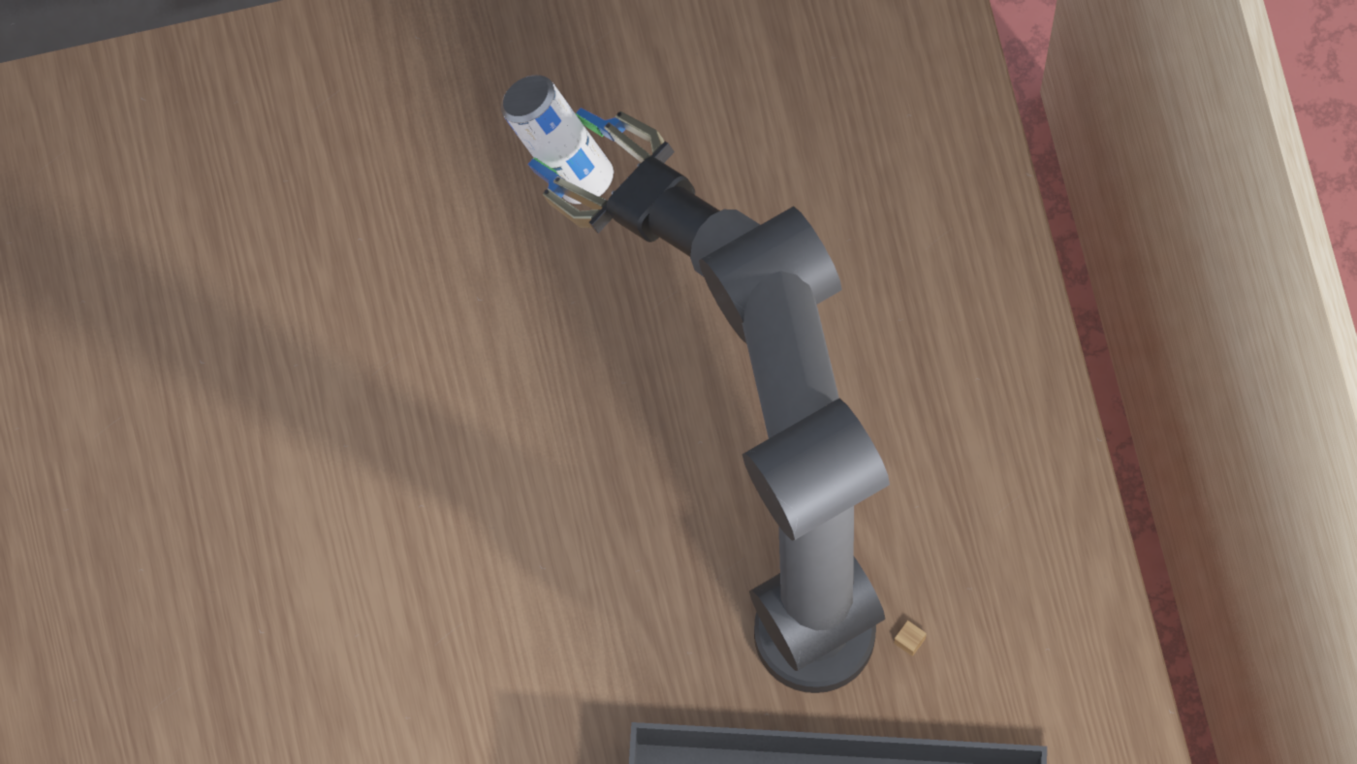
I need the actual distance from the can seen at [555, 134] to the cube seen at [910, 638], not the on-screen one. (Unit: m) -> Roughly 0.59 m
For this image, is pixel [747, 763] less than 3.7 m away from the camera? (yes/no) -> No
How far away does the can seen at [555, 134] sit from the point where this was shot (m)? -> Roughly 5.19 m
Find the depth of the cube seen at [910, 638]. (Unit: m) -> Roughly 5.37 m
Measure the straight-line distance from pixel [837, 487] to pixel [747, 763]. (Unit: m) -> Roughly 0.58 m
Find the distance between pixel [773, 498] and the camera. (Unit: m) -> Roughly 4.86 m
